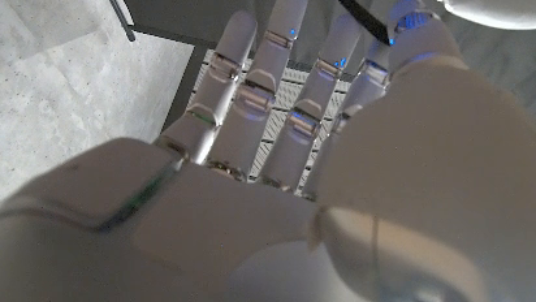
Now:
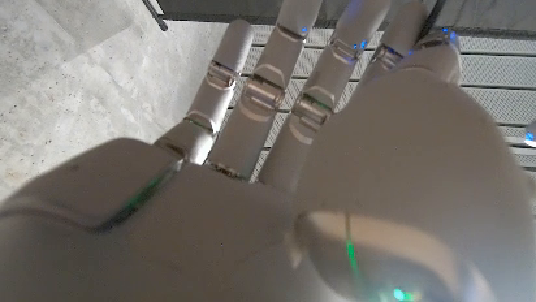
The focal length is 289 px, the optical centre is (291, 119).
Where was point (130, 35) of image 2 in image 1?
[94, 40]
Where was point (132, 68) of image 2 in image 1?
[90, 73]
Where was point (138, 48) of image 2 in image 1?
[100, 54]
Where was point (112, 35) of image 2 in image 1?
[75, 38]
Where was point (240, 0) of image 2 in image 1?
[215, 29]
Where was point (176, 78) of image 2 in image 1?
[134, 88]
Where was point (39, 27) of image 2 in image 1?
out of view
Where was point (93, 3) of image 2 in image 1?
[61, 3]
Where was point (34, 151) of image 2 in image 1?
out of view
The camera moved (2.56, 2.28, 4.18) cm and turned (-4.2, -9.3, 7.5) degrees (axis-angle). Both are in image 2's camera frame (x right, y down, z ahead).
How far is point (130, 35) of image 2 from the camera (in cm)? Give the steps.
In image 1: (94, 40)
Lens distortion: small, but non-square pixels can throw off triangulation
Depth ≈ 87.9 cm
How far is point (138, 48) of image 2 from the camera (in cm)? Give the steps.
In image 1: (100, 54)
Lens distortion: small, but non-square pixels can throw off triangulation
Depth ≈ 91.6 cm
